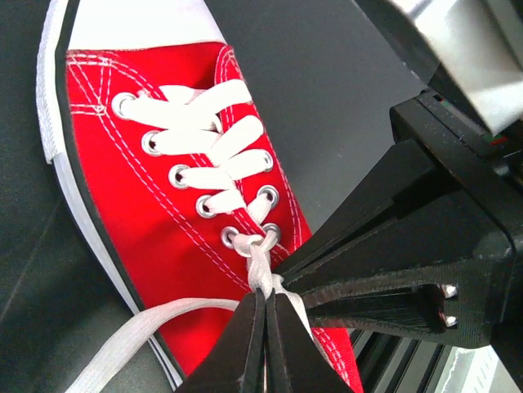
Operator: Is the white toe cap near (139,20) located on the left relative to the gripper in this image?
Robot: Yes
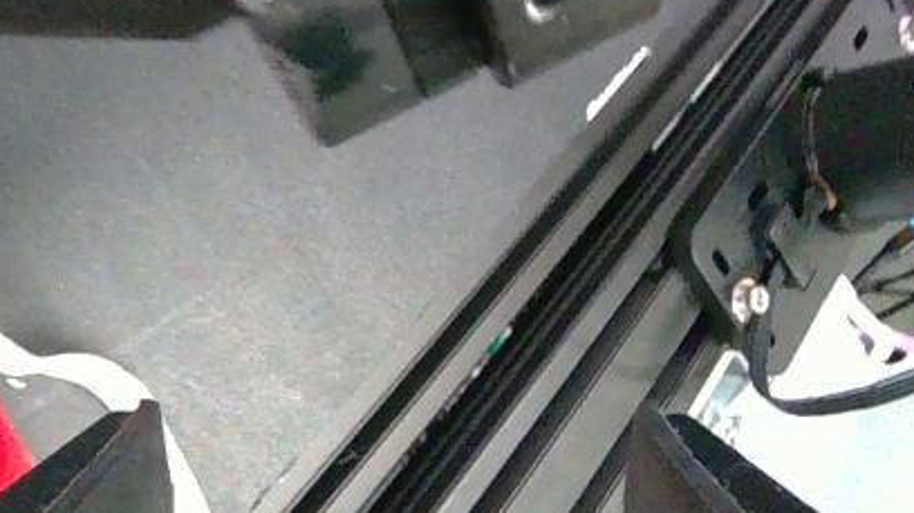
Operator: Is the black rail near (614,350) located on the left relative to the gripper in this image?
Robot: No
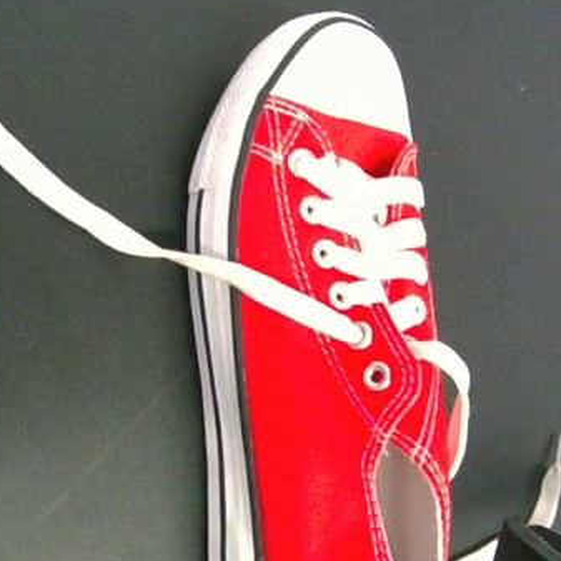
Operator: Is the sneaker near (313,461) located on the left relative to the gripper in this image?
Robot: No
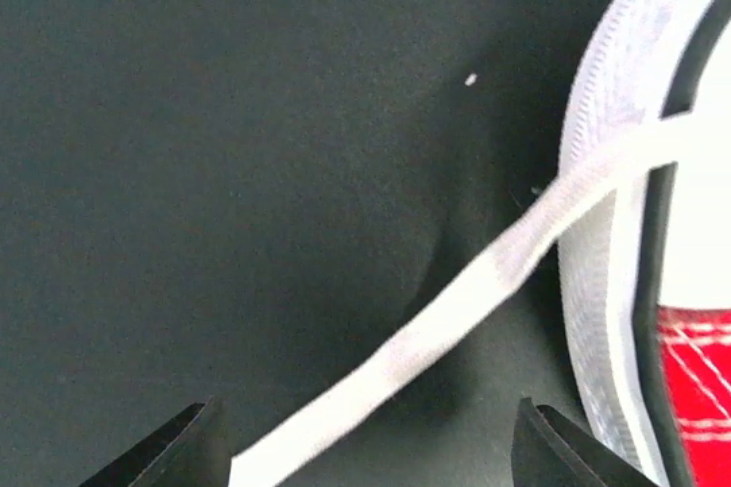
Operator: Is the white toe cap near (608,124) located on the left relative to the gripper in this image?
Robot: No
